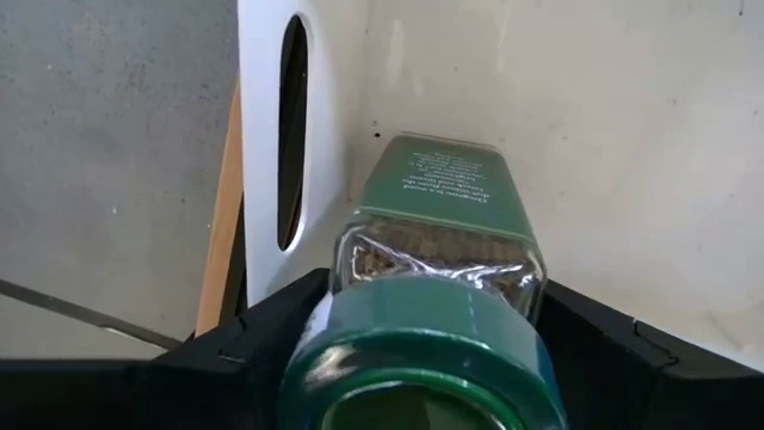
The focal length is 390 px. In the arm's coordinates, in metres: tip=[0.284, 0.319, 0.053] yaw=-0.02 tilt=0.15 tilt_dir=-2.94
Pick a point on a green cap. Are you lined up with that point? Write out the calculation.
Green cap: at (430, 318)
Going straight down, the gripper lands at: (430, 218)
Gap right in the picture ≈ 0.004 m
Gap up in the picture ≈ 0.020 m (measured in the arm's xy plane; from this camera angle, the point appears below the landing spot)
Picture right, in the arm's axes = (cos(yaw), sin(yaw)) = (cos(-0.02), sin(-0.02)) = (1.000, -0.020)
Picture up, in the arm's axes = (-sin(yaw), cos(yaw)) = (0.020, 1.000)
Move = gap right × picture right + gap up × picture up = 0.004 × (1.000, -0.020) + 0.020 × (0.020, 1.000) = (0.004, 0.020) m
Goal = tip + move = (0.284, 0.319) + (0.004, 0.020) = (0.288, 0.339) m
Distance to move = √(0.004² + 0.020²) = 0.02040 m
Lined up (within 0.02 m)? 0.02040 ≥ 0.02, so no
